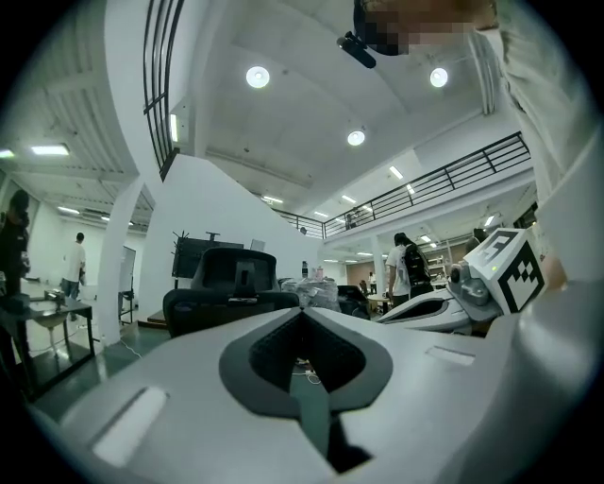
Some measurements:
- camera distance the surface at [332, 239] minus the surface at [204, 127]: 2.53 meters
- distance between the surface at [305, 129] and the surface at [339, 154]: 1.84 meters
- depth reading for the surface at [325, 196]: 7.65 meters
